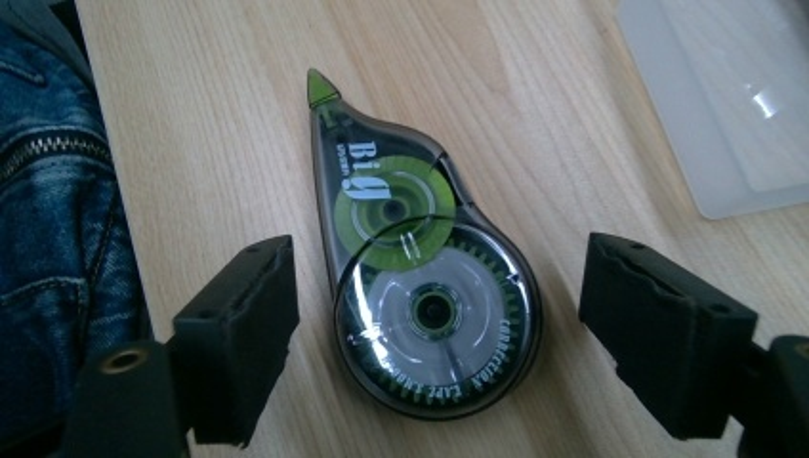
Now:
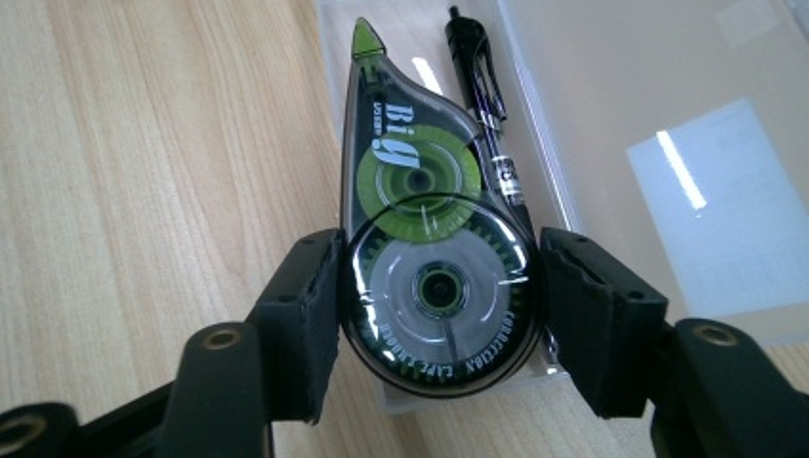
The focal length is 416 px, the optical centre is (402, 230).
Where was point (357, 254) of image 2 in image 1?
moved
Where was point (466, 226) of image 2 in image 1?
moved
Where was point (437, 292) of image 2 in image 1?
moved
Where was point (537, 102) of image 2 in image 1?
out of view
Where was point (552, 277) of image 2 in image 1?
on the gripper
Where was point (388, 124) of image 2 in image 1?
moved
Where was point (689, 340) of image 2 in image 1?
on the gripper
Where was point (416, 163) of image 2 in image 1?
moved
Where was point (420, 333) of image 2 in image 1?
moved
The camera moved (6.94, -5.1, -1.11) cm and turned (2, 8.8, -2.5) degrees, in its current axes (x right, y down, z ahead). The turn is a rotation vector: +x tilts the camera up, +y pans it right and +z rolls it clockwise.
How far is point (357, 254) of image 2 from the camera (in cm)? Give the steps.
In image 1: it moved, so can't triangulate
Estimated depth ≈ 8.8 cm
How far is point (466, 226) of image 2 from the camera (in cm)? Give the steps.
In image 1: it moved, so can't triangulate
Estimated depth ≈ 8.7 cm
